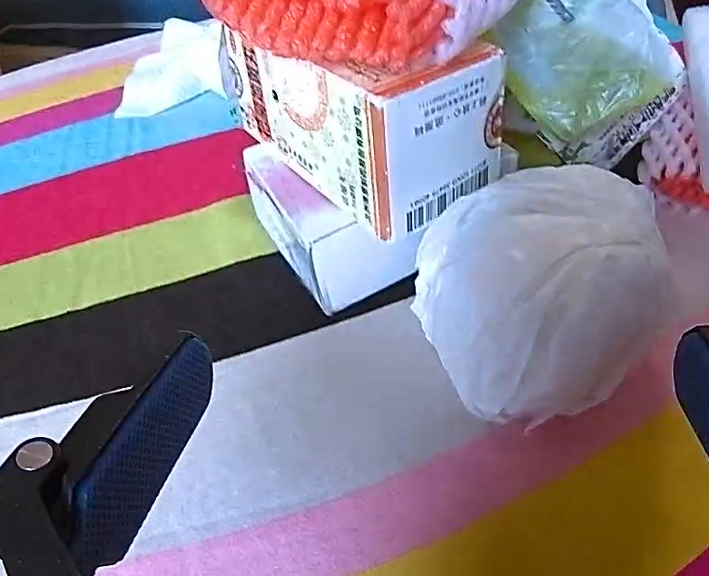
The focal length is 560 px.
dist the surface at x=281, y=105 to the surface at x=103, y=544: 15.1 cm
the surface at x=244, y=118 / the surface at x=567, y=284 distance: 15.4 cm
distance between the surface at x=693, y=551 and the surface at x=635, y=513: 2.1 cm
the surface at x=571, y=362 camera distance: 12.6 cm
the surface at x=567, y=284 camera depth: 12.1 cm
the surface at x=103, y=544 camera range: 7.3 cm
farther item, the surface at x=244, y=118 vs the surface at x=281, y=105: the surface at x=244, y=118
